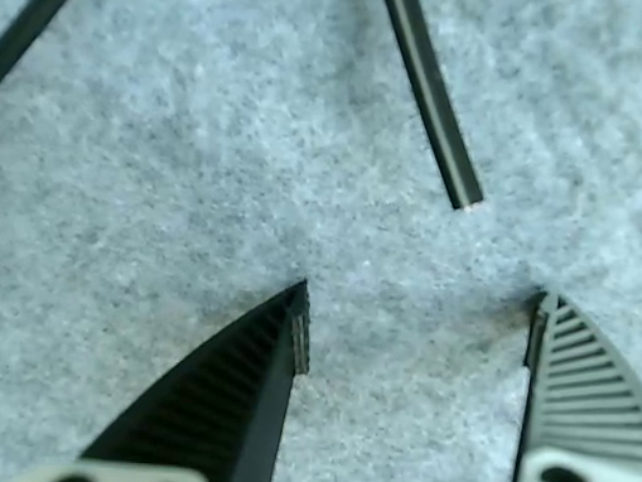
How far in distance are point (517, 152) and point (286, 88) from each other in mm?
42

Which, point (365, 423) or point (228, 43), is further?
point (365, 423)

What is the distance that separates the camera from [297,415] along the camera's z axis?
14.5 centimetres

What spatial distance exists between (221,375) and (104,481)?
0.027m

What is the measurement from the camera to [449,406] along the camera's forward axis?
13.7 cm

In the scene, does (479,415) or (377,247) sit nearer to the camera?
(377,247)

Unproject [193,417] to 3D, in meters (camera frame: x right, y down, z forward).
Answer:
(-0.019, 0.027, 0.089)

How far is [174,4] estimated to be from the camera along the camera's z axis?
0.092 meters

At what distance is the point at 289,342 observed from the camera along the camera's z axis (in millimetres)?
114

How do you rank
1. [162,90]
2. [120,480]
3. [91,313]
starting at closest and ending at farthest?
[120,480] → [162,90] → [91,313]

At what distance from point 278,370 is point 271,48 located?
0.186ft

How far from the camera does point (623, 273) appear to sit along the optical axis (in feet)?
0.359

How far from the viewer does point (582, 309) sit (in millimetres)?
116

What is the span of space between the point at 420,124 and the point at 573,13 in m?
0.029

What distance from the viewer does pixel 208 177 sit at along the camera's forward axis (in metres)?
0.109

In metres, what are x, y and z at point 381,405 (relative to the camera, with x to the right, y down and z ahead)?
(0.015, 0.040, 0.139)

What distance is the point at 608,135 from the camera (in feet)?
0.310

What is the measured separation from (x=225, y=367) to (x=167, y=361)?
0.045m

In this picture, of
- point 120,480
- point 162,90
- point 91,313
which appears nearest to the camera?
point 120,480

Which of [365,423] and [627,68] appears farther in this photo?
[365,423]

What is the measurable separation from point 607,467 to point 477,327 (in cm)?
4.5

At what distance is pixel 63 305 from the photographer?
0.132 m

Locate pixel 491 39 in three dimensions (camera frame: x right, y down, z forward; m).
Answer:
(0.027, -0.032, 0.088)
